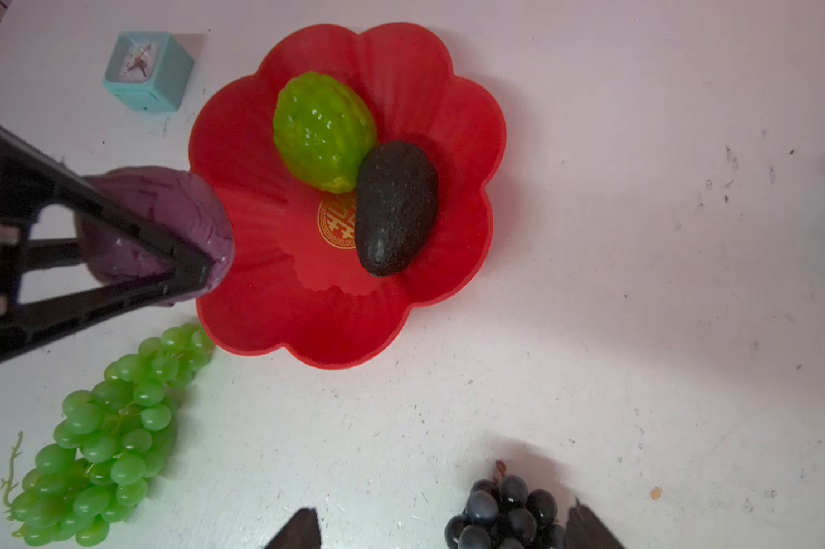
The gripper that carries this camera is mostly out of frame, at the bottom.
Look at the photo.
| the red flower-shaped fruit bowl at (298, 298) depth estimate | 0.296 m. |
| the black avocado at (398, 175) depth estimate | 0.251 m. |
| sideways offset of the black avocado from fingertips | Left 0.035 m. |
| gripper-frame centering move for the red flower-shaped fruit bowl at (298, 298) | Left 0.121 m and down 0.033 m. |
